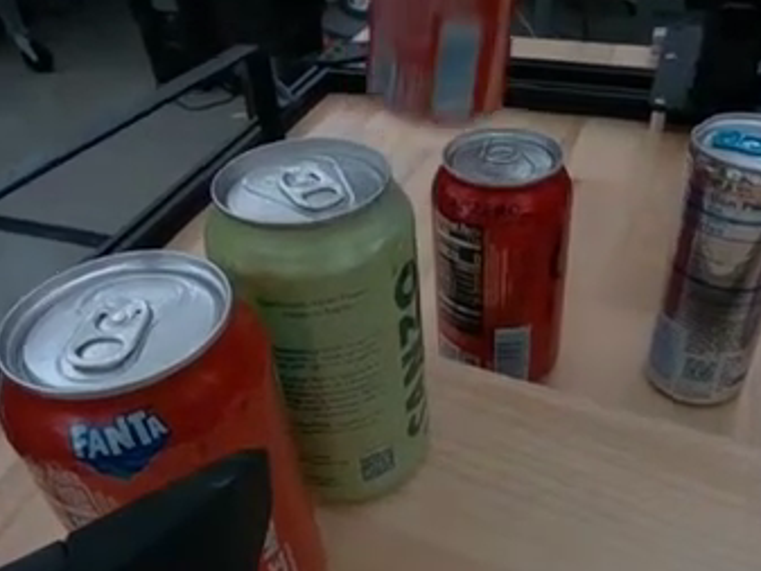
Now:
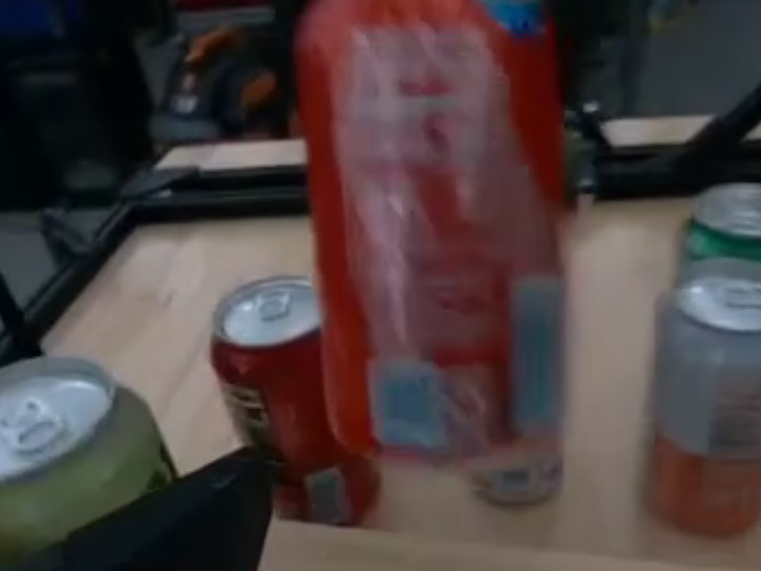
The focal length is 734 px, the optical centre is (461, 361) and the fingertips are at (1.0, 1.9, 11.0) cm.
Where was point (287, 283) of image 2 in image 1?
[516, 137]
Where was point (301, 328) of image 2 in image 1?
[538, 174]
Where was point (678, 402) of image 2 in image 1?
out of view
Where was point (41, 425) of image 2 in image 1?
[323, 190]
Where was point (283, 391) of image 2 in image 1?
[502, 236]
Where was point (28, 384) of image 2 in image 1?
[308, 157]
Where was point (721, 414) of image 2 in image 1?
out of view
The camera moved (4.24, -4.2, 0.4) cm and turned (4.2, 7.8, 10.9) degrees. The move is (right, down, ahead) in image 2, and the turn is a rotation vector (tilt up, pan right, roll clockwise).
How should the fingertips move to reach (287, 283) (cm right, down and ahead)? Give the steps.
Match in image 1: (516, 137)
Lens distortion: small
Without the rotation = (516, 137) rotated by (-4.2, -7.8, -10.9) degrees = (379, 197)
Disparity in x = 379 − 287 = 92 px
Pixels from centre = 379 − 461 = -82 px
Depth = (focal length × move right − pixels from centre × move ahead) ÷ disparity = (734 × 4.24 − (-82) × 0.4) ÷ 92 = (3112.16 − (-32.8)) ÷ 92 = 3144.96 ÷ 92 = 34.2 cm
Right of the camera = (x − centre x) × depth ÷ focal length = (287 − 461) × 34.2 ÷ 734 = -8.1 cm
Down from the camera = (y − centre y) × depth ÷ focal length = (283 − 361) × 34.2 ÷ 734 = -3.6 cm
From the fingertips = (right, down, depth) − fingertips = (-8.1, -3.6, 34.2) − (1.0, 1.9, 11.0) = (-9.1, -5.5, 23.2) cm
Between the fingers? no
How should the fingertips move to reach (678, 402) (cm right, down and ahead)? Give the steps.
Match in image 1: out of view, so can't triangulate
Depth by eye ≈ 31.9 cm
Right of the camera = (x − centre x) × depth ÷ focal length = (678 − 461) × 31.9 ÷ 734 = 9.4 cm
Down from the camera = (y − centre y) × depth ÷ focal length = (402 − 361) × 31.9 ÷ 734 = 1.8 cm
From the fingertips = (right, down, depth) − fingertips = (9.4, 1.8, 31.9) − (1.0, 1.9, 11.0) = (8.4, -0.1, 20.9) cm
Between the fingers? no
